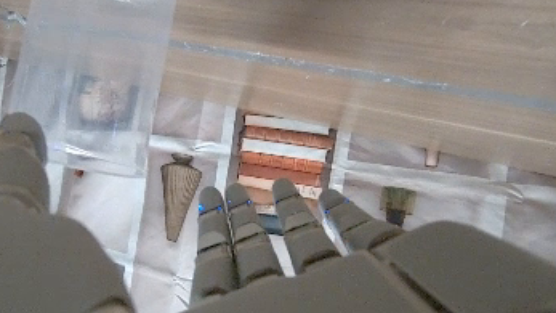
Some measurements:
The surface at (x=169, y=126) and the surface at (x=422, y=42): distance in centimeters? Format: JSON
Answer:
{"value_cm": 45.2}
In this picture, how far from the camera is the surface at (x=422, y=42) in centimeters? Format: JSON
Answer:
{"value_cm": 20.0}
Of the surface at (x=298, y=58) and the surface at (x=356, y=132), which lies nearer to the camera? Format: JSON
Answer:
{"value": "surface at (x=298, y=58)"}
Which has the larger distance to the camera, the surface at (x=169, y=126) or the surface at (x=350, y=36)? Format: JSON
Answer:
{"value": "surface at (x=169, y=126)"}
